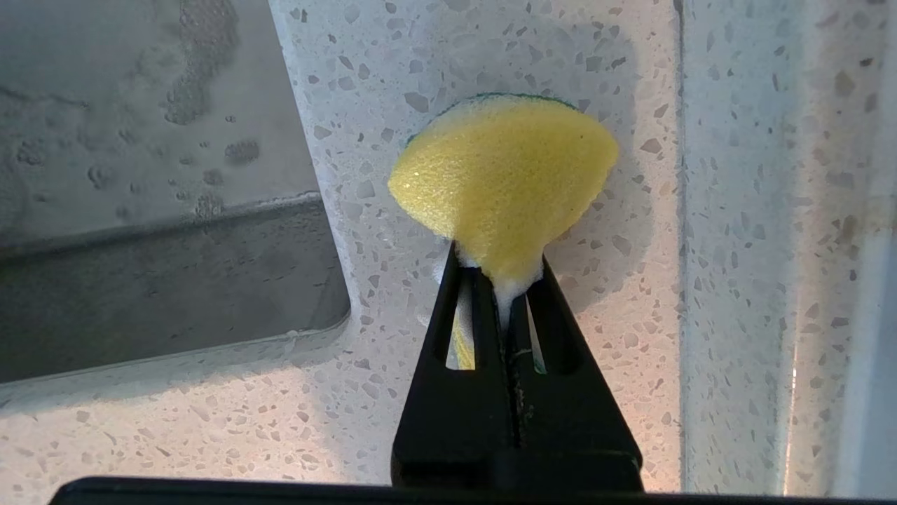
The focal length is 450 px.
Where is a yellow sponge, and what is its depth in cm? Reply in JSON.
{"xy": [505, 174], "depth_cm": 10.0}
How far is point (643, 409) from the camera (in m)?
0.15
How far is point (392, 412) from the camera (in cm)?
14.7
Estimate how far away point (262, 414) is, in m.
0.14
